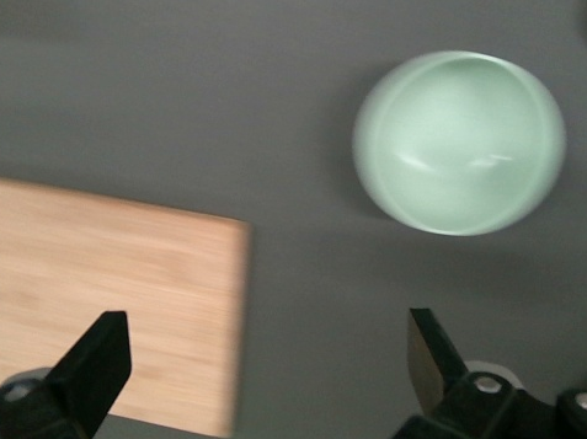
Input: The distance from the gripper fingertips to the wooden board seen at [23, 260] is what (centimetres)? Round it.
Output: Around 40 cm to the wooden board.
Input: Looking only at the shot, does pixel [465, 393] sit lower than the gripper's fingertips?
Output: Yes.
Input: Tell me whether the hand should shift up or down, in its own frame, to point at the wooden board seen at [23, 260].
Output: Move down.
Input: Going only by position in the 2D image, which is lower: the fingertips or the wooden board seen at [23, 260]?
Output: The fingertips are lower in the 2D image.
